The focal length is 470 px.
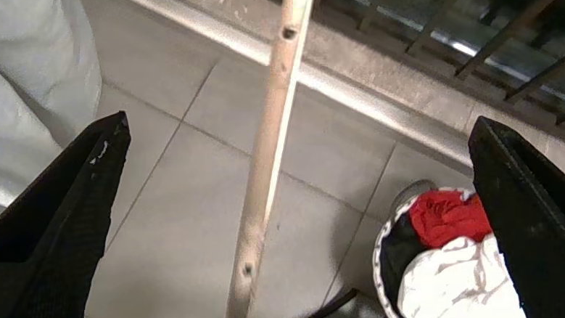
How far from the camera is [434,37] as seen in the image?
42.20 inches

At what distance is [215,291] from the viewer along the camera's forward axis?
51.87 inches

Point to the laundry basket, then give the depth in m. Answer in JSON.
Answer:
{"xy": [384, 275], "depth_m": 1.017}

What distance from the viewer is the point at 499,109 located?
3.763 ft

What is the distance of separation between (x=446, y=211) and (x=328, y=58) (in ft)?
1.488

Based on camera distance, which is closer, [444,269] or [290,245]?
[444,269]

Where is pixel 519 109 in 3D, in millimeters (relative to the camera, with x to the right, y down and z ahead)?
(549, -117, 1121)

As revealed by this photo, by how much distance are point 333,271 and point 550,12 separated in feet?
2.726

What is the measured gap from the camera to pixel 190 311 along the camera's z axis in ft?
4.295

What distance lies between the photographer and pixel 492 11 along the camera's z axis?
2.977 ft

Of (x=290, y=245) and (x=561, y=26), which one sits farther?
(x=290, y=245)

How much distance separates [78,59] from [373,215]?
0.895 meters

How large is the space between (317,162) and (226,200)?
0.285 meters

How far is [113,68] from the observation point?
1.408 metres

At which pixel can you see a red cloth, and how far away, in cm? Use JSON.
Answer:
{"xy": [447, 217], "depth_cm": 101.5}

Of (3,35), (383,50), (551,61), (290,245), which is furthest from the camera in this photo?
(290,245)

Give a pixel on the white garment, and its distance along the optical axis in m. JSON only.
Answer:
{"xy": [461, 305], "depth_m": 0.929}

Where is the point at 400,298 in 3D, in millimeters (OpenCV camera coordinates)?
(237, 280, 978)

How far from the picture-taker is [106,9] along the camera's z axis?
4.719ft

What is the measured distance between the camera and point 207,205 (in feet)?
4.438
